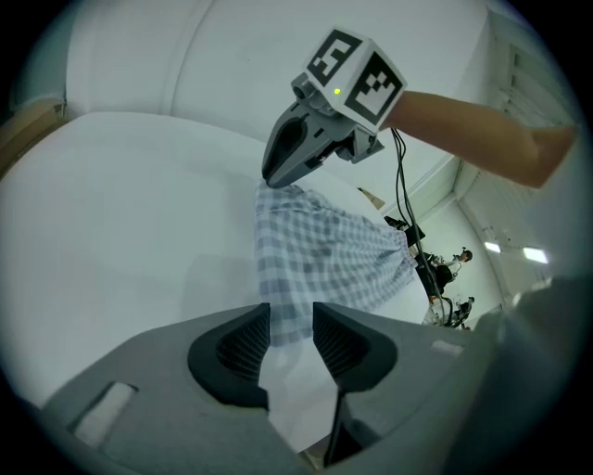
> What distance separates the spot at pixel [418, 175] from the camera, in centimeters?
Relative to the camera, the spot at pixel [418, 175] sits at a depth of 105.5 cm.
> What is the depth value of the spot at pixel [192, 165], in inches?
The z-distance from the camera to the spot at pixel [192, 165] is 7.1 in.
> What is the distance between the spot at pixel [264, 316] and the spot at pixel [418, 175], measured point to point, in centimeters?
Going straight from the spot at pixel [264, 316] to the spot at pixel [418, 175] covers 170.9 cm.
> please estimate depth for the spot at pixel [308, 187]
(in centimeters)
The spot at pixel [308, 187] sits 33.7 cm from the camera.
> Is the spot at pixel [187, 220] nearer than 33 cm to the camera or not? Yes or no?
Yes
